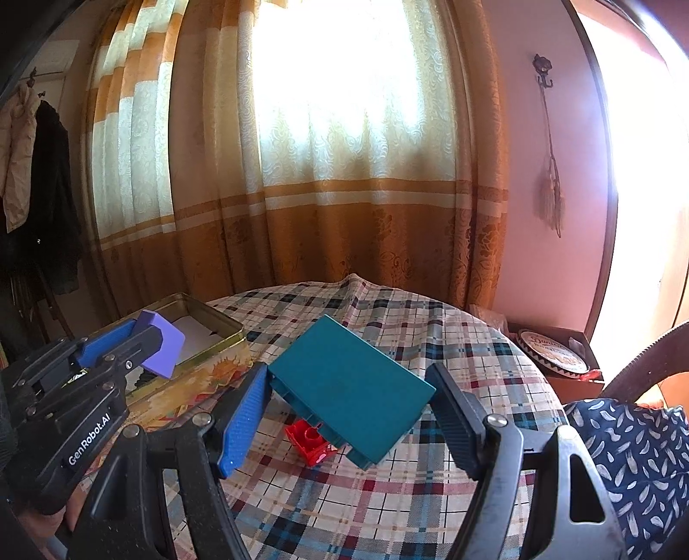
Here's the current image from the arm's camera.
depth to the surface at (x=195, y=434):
64 mm
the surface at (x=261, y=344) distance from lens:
326 mm
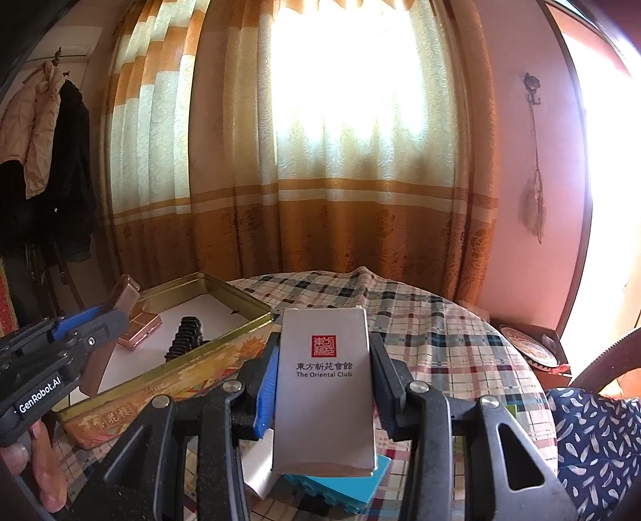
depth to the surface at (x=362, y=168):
651 mm
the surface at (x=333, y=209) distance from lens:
669 mm
